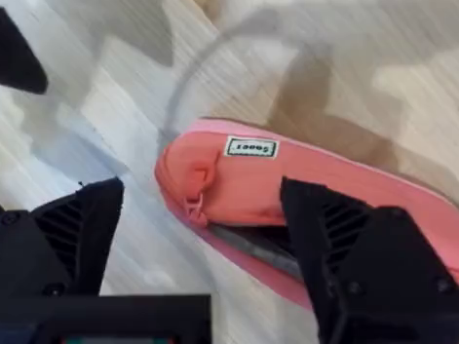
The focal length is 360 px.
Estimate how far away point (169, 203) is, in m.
0.222
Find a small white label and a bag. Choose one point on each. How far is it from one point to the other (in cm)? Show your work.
Small white label: at (241, 147), depth ≈ 24.8 cm
Bag: at (224, 165), depth ≈ 23.5 cm
Gap across the image ≈ 1.7 cm
Depth gap = 24.8 - 23.5 = 1.3 cm
Distance = √(gap across the image² + depth gap²) = √(1.7² + 1.3²) = 2.1 cm
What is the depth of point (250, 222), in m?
0.202
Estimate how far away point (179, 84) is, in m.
0.286
